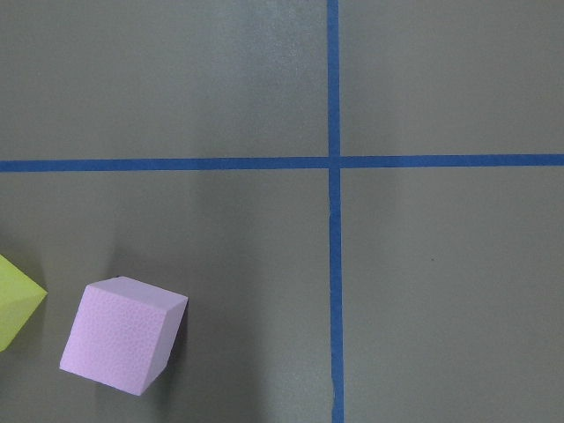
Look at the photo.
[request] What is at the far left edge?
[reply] Part of a yellow block.
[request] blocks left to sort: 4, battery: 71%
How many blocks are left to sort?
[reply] There are 4 blocks left to sort.
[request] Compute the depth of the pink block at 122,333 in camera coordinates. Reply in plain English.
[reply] Looks like 27.9 cm.
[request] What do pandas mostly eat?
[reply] Pandas mostly eat bamboo.
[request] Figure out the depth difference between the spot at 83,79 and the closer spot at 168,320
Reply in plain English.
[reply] Roughly 6.2 cm farther from the camera.
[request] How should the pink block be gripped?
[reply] Gently, by two opposite sides.
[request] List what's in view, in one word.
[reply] Blocks
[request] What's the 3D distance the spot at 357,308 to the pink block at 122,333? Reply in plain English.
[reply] Looks like 18.3 cm.
